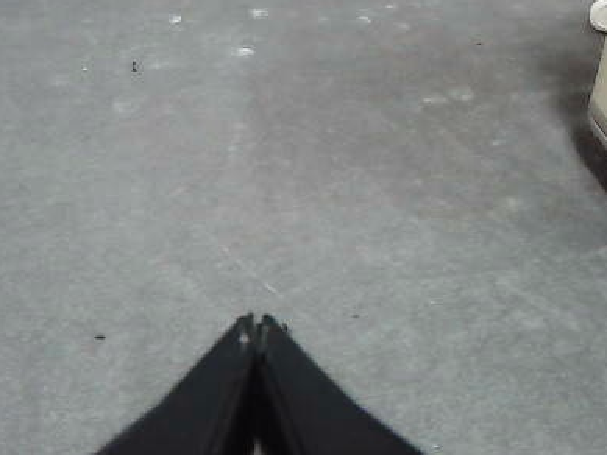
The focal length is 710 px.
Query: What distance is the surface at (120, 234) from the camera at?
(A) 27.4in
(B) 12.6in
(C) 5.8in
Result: (B)
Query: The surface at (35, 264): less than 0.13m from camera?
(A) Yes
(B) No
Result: (B)
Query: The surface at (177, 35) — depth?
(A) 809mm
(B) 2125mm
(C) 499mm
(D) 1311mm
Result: (C)
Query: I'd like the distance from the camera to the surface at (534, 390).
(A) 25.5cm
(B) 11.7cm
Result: (A)
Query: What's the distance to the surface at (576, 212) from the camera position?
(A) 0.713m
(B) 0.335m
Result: (B)
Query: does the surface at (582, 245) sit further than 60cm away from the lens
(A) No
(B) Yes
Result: (A)
